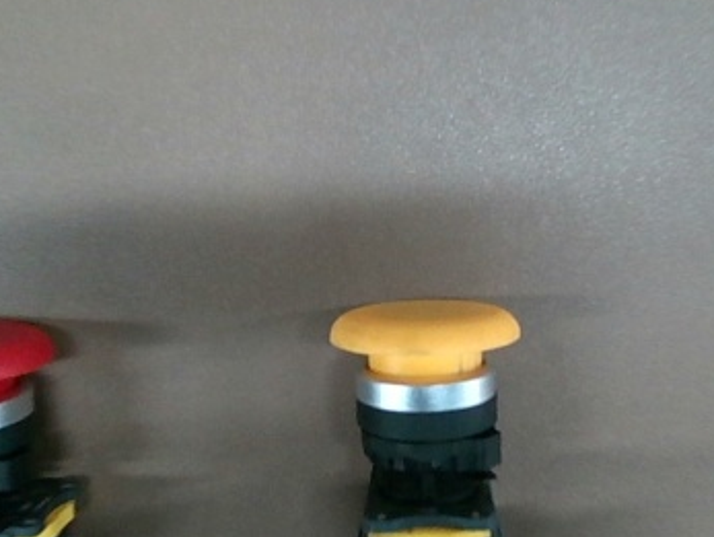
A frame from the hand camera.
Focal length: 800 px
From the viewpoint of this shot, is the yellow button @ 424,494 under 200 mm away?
yes
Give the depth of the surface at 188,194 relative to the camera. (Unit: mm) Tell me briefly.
The distance between the lens and the surface at 188,194 is 181 mm.
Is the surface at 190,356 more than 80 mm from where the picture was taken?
yes
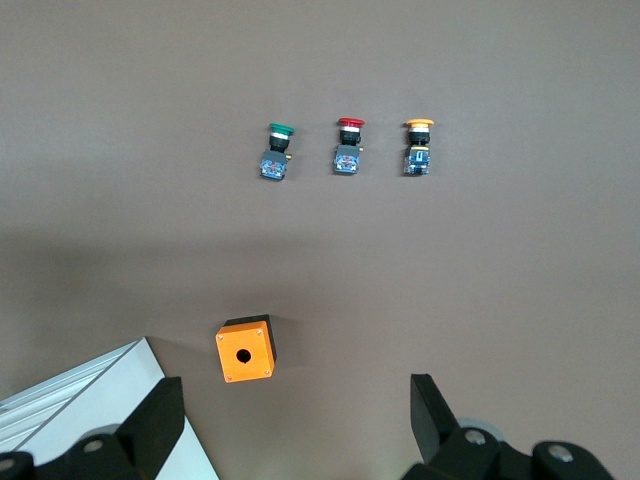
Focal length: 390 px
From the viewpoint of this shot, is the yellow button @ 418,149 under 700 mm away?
yes
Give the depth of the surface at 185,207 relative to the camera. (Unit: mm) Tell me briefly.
The distance between the lens and the surface at 185,207 is 602 mm.
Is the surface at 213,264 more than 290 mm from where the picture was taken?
yes
